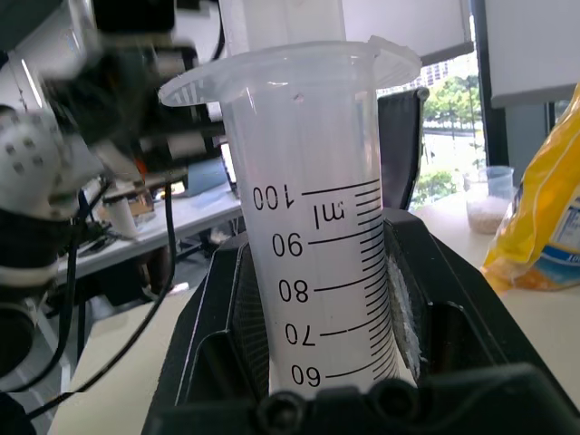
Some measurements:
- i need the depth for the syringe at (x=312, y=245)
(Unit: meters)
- 0.07 meters
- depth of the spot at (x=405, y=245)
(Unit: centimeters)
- 7 centimeters
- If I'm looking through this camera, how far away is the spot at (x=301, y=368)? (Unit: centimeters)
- 8 centimeters
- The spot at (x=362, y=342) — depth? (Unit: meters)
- 0.08 meters
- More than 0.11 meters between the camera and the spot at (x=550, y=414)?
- no
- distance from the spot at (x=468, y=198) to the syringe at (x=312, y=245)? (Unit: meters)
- 0.54 meters
